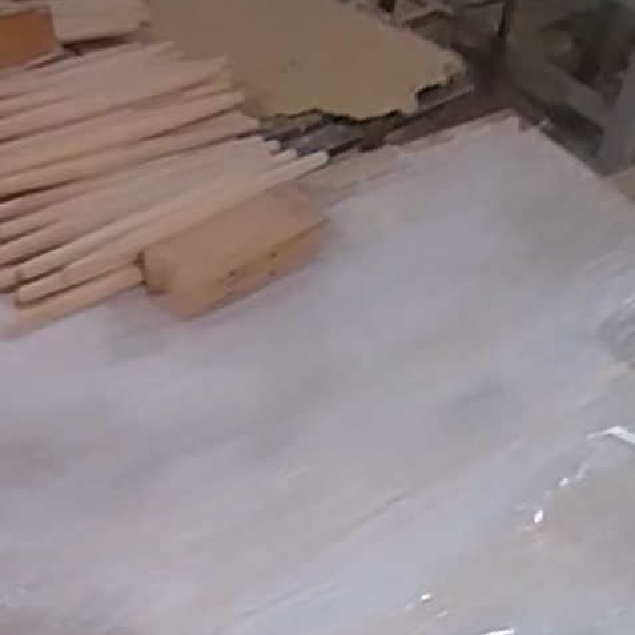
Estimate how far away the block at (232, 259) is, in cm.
106.8
